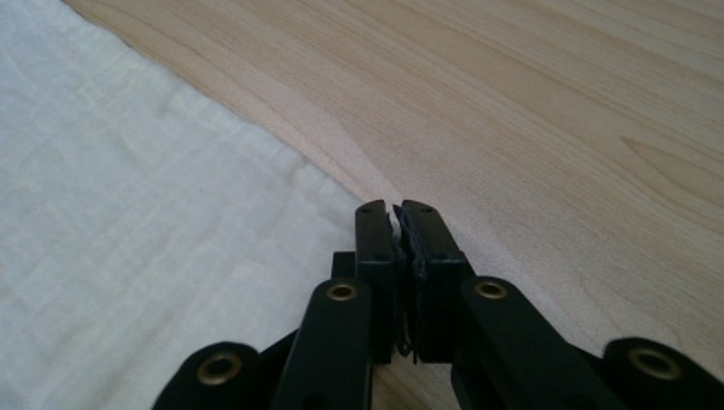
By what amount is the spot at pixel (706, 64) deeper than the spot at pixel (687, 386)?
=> 9.6 cm farther.
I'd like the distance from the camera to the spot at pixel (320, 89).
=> Somewhere near 14.5 cm.
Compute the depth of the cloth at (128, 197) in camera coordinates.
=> 12.7 cm or so.
